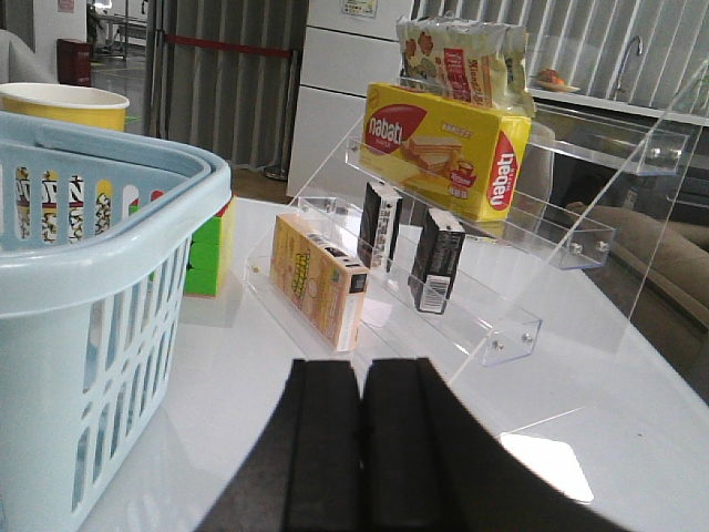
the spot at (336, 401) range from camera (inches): 3.8
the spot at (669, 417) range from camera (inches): 19.9
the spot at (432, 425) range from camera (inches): 3.5
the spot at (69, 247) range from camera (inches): 7.9
